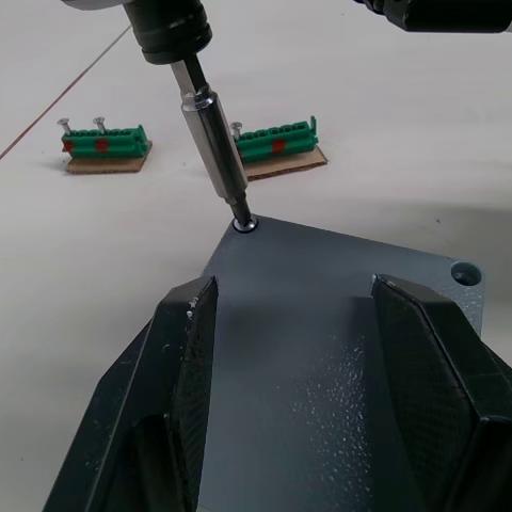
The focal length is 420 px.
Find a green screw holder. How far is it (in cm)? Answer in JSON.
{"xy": [289, 139], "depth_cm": 21.2}
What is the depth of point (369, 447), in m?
0.083
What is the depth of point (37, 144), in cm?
26.7
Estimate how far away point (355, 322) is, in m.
0.100
